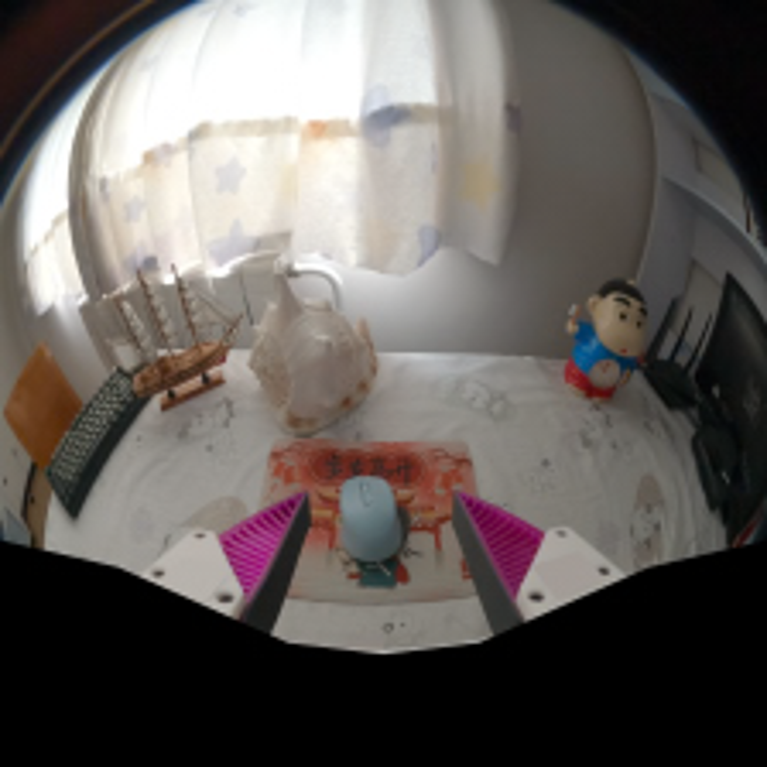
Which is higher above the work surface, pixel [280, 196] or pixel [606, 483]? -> It's pixel [280, 196].
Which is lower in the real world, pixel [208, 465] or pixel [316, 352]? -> Pixel [208, 465] is lower.
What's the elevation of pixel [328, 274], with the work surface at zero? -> It's 6.2cm up.
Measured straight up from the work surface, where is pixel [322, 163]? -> Its height is 31.3cm.
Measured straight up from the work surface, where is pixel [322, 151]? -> Its height is 33.7cm.
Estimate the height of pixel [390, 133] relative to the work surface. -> It's 36.9cm up.
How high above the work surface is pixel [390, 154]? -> It's 32.9cm up.
